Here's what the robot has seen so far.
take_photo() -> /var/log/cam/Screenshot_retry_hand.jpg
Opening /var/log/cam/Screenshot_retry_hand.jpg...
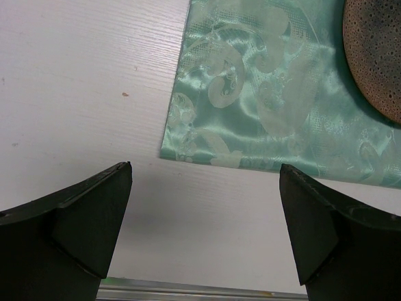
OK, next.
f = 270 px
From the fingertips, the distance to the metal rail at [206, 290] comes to 250 mm.
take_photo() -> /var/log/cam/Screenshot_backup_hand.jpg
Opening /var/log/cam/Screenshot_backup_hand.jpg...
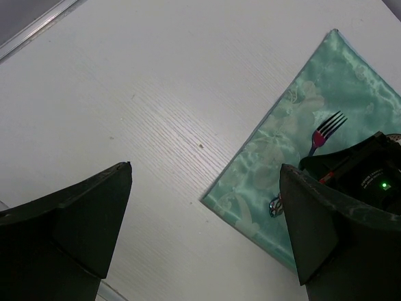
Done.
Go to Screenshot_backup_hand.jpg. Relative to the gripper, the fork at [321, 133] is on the right.
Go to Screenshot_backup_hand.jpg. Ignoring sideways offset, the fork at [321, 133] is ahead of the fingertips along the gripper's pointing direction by 208 mm.
